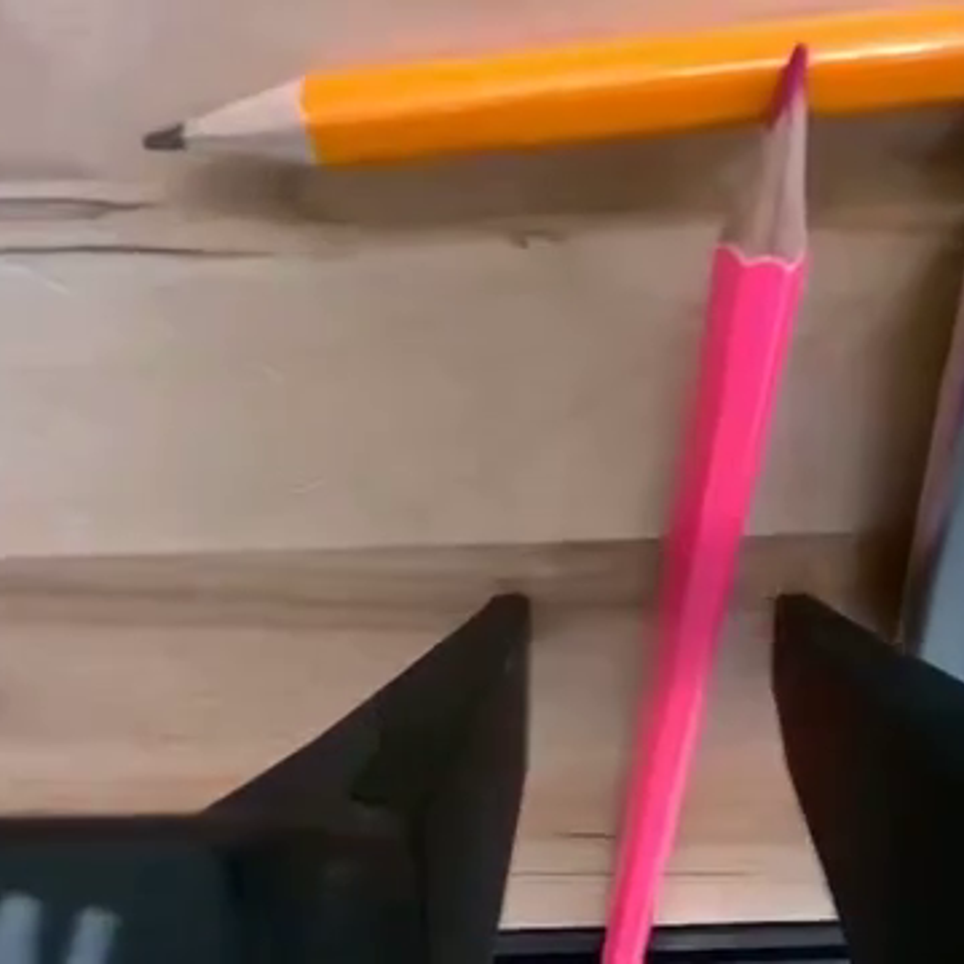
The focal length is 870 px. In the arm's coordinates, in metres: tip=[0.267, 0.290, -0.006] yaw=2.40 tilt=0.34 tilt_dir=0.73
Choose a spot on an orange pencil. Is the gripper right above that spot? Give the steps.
Orange pencil: at (777, 76)
Where the gripper would land: (663, 630)
Gap right in the picture: about 0.004 m
Gap up in the picture: about 0.066 m
Picture right, in the arm's axes = (cos(yaw), sin(yaw)) = (cos(2.40), sin(2.40)) = (-0.737, 0.675)
Picture up, in the arm's axes = (-sin(yaw), cos(yaw)) = (-0.675, -0.737)
Move = gap right * picture right + gap up * picture up = 0.004 * (-0.737, 0.675) + 0.066 * (-0.675, -0.737) = (-0.047, -0.046) m
New position = tip + move = (0.267, 0.290) + (-0.047, -0.046) = (0.220, 0.244) m
Length of the move = sqrt((-0.047)^2 + (-0.046)^2) = 0.066 m
Lined up (within 0.02 m)? 0.066 >= 0.02, so no
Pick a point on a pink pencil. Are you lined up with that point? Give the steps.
Pink pencil: at (710, 536)
Where the gripper would land: (663, 630)
Gap right in the picture: about 0.003 m
Gap up in the picture: about 0.022 m
Picture right, in the arm's axes = (cos(yaw), sin(yaw)) = (cos(2.40), sin(2.40)) = (-0.737, 0.675)
Picture up, in the arm's axes = (-sin(yaw), cos(yaw)) = (-0.675, -0.737)
Move = gap right * picture right + gap up * picture up = 0.003 * (-0.737, 0.675) + 0.022 * (-0.675, -0.737) = (-0.017, -0.014) m
New position = tip + move = (0.267, 0.290) + (-0.017, -0.014) = (0.250, 0.276) m
Length of the move = sqrt((-0.017)^2 + (-0.014)^2) = 0.022 m
Lined up (within 0.02 m)? 0.022 >= 0.02, so no
